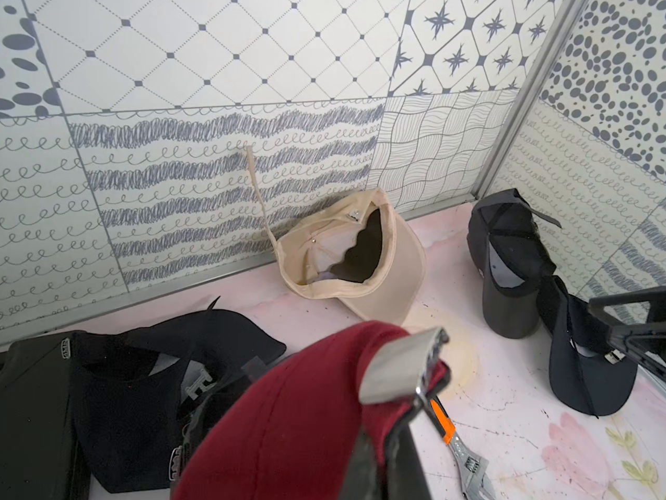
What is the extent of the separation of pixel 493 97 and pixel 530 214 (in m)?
0.251

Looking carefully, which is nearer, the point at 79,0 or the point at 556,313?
the point at 79,0

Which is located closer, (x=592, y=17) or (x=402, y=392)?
(x=402, y=392)

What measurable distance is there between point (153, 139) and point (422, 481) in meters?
0.475

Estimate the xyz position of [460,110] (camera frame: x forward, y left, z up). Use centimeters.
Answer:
(67.6, -26.1, 26.7)

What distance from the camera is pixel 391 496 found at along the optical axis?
0.224 feet

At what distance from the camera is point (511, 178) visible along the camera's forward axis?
2.758ft

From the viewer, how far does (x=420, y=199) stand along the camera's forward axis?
0.820 m

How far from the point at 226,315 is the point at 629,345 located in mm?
498

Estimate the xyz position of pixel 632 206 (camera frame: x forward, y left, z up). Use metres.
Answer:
(0.609, -0.589, 0.079)

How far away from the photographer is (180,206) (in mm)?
531

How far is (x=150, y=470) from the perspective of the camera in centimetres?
41.1

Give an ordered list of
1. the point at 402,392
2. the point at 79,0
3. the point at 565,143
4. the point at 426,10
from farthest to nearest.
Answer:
1. the point at 565,143
2. the point at 426,10
3. the point at 79,0
4. the point at 402,392

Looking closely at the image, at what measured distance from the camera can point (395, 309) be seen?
594mm

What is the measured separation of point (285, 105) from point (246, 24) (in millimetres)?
107

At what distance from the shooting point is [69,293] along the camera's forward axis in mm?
549

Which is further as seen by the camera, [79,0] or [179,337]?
[179,337]

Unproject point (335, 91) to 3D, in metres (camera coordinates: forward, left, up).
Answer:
(0.515, -0.007, 0.219)

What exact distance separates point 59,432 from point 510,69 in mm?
857

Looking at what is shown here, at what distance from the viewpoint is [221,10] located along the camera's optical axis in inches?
15.31

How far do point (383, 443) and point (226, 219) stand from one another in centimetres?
53.9

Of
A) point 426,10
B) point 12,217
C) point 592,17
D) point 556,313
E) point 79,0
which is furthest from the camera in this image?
point 592,17

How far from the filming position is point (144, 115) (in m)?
0.430
